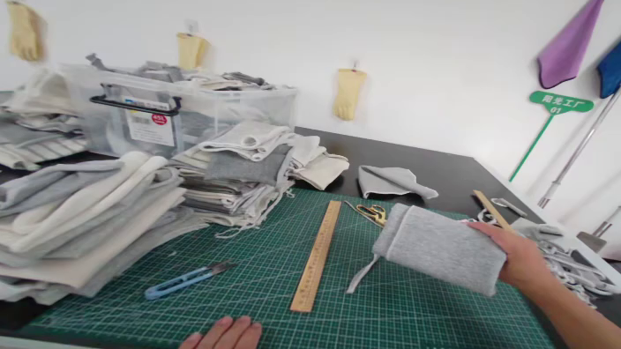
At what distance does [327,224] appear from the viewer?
565 mm

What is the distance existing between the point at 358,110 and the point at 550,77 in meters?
0.916

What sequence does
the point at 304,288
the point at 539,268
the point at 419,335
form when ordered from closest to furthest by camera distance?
the point at 539,268 → the point at 419,335 → the point at 304,288

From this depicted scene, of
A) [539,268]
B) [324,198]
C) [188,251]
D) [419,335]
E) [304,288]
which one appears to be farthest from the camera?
[324,198]

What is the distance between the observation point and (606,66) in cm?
90.9

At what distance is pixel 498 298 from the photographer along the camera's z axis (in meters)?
0.389

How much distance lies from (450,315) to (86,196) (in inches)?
21.16

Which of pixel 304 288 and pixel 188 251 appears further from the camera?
pixel 188 251

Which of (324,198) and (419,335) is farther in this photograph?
(324,198)

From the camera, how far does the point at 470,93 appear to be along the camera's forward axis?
124.4 centimetres

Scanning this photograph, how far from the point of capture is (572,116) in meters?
1.096

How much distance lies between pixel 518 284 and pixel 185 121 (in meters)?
0.776

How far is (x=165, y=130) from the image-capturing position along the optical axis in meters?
0.740

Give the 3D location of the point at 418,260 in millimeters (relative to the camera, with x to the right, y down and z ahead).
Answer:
(142, 150, 335)

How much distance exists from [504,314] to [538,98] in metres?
1.345

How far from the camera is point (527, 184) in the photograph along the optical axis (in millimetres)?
1294

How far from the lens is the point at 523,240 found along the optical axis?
27.8 cm

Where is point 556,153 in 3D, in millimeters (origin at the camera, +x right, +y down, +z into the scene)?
(1315, -146, 1192)

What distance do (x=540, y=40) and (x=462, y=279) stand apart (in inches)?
56.96

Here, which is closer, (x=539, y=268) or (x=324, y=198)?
(x=539, y=268)

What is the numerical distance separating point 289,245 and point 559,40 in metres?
1.488

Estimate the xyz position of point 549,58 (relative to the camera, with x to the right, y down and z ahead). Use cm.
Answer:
(104.1, -68.3, 96.9)

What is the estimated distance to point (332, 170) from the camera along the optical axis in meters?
0.788
